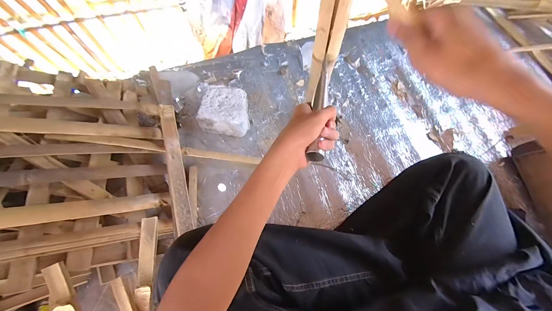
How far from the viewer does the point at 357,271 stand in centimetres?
40.5

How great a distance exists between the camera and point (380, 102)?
71.4 cm

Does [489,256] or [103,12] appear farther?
[103,12]

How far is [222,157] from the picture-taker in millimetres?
642

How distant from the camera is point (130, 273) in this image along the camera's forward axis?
1.738ft

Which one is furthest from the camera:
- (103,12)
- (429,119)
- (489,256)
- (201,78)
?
(103,12)

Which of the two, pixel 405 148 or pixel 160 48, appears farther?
pixel 160 48

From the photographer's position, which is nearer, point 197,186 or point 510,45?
point 197,186

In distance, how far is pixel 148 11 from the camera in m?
1.287

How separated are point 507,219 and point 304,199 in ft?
1.260

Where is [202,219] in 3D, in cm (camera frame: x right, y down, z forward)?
(-18.1, 15.9, 58.7)

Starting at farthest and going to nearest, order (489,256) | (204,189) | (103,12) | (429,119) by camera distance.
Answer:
(103,12) → (429,119) → (204,189) → (489,256)

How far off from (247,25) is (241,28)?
1.33 inches

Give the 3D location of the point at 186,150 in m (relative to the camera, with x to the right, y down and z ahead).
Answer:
(-0.223, -0.013, 0.593)

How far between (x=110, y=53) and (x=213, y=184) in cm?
137.7

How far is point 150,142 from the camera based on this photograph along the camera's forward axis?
594mm

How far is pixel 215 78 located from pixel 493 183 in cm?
75.2

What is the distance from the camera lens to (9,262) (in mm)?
412

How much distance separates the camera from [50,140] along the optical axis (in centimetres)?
52.9

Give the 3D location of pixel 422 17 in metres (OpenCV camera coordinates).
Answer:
(0.160, -0.151, 0.260)

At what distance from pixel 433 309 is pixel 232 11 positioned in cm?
128.5

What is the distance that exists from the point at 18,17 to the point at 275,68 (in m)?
1.325

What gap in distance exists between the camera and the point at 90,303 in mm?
505
